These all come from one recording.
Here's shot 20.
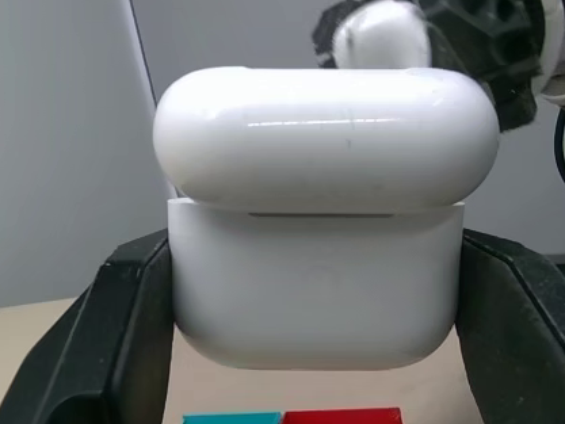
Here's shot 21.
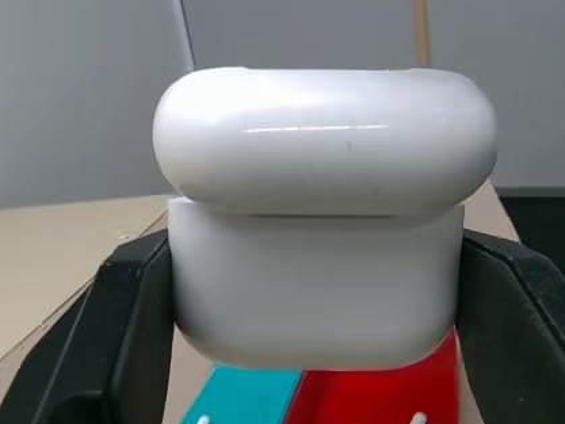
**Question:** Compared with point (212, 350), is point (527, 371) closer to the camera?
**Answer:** yep

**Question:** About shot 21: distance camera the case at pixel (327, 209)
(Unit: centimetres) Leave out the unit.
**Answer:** 7.7

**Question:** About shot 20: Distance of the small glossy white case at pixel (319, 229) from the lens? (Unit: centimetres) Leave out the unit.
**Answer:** 8.4

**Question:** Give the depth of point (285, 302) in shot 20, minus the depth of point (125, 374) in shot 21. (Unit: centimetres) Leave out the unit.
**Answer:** 2.5

